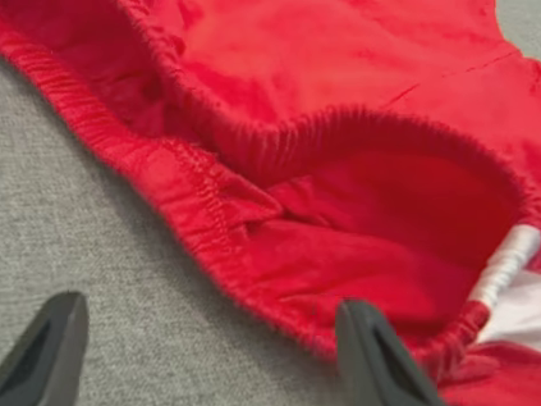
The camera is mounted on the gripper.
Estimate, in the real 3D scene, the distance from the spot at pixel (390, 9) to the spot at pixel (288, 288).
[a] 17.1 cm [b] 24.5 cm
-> [a]
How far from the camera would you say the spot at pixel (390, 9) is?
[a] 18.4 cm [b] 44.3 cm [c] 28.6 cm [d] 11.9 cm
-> [c]
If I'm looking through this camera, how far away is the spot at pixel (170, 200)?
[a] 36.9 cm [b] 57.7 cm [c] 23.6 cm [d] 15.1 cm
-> [d]
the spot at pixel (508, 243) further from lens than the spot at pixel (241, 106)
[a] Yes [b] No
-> [b]
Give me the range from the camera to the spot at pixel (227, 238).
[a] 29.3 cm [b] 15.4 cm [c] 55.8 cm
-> [b]
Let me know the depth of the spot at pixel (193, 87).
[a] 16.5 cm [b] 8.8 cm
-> [a]
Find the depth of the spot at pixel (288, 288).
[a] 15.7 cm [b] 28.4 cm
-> [a]
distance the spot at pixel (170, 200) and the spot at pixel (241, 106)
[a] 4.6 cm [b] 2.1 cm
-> [a]
